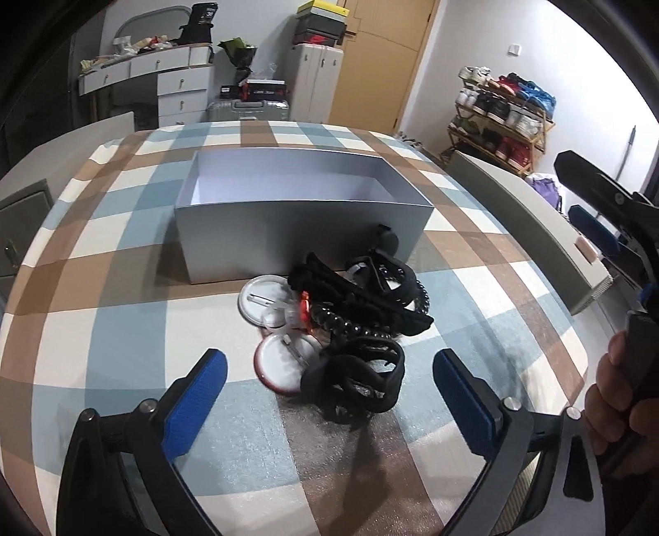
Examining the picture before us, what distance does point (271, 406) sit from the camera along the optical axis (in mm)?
124

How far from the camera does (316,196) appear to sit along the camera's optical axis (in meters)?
0.251

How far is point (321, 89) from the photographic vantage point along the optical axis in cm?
129.4

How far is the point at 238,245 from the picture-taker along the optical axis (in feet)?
0.503

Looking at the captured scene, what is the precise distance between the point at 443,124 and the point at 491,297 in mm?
2170

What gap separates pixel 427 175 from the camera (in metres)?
0.424

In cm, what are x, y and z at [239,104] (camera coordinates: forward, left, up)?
(107.0, 49.6, 96.4)

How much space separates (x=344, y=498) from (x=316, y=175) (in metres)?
0.257

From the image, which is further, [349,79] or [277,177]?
[349,79]

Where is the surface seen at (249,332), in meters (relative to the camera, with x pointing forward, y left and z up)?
(0.151, 0.050, -0.032)

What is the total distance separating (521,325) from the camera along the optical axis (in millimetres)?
208

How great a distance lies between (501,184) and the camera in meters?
0.395

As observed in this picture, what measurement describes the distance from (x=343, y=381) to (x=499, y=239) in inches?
13.60

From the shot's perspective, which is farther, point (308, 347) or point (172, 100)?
point (172, 100)

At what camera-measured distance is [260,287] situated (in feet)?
0.563

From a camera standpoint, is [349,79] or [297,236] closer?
[297,236]

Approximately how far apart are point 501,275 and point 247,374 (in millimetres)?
291

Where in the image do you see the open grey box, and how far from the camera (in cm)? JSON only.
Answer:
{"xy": [301, 223], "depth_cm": 15.7}
